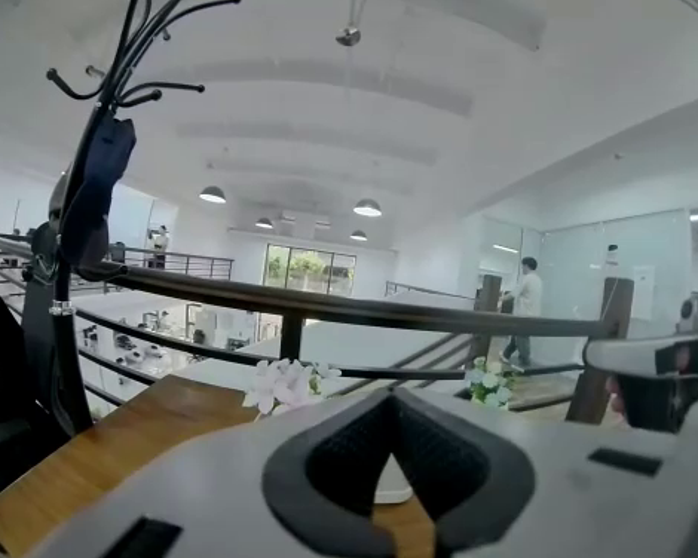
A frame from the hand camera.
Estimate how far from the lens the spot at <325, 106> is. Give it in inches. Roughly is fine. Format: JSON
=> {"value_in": 117}
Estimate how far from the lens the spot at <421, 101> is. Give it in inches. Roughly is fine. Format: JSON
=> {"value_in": 101}
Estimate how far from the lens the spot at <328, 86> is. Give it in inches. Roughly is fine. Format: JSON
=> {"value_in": 103}
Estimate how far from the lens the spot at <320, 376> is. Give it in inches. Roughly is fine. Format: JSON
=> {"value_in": 14}
